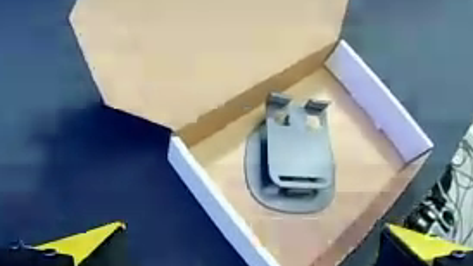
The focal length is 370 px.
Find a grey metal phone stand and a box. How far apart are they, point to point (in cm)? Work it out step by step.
Grey metal phone stand: at (289, 151), depth ~ 29.2 cm
Box: at (211, 4), depth ~ 27.0 cm
Difference across the image ~ 12.9 cm
Depth difference = 29.2 - 27.0 = 2.2 cm
Total distance = sqrt(difference across the image**2 + depth difference**2) = sqrt(12.9**2 + 2.2**2) = 13.1 cm
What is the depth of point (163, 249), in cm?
24.2
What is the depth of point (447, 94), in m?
0.428
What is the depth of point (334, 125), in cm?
34.0
